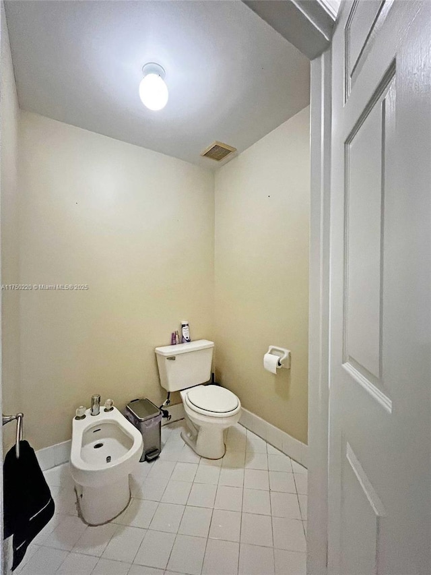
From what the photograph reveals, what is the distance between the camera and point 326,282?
2.55 feet

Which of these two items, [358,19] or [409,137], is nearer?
[409,137]

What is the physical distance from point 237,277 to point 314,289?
1.22m

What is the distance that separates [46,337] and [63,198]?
93 centimetres

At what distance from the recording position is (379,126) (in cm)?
47

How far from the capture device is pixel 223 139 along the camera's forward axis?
5.85 feet

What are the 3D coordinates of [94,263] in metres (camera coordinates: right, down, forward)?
(-0.87, -0.17, 1.70)

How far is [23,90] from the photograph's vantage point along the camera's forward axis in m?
1.33

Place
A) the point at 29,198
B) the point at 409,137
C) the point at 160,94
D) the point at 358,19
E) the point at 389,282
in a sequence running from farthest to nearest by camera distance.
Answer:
the point at 29,198, the point at 160,94, the point at 358,19, the point at 389,282, the point at 409,137

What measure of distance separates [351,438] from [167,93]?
167cm

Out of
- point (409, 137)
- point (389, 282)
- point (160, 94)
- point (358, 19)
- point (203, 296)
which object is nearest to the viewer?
point (409, 137)

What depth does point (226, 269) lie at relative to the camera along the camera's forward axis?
2139 millimetres

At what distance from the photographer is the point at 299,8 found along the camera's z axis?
62cm

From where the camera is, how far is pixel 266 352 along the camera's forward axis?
5.86 ft

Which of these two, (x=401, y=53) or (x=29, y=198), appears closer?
(x=401, y=53)

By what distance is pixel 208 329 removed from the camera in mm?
2242

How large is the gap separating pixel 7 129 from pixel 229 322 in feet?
5.93

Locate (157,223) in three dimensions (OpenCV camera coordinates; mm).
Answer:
(-477, -530, 1951)

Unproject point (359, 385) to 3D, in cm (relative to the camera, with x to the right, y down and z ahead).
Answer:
(33, 22, 53)

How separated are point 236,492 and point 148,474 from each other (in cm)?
56

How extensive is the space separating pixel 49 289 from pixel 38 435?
3.09 ft

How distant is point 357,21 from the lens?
21.8 inches

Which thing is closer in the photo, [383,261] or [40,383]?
[383,261]
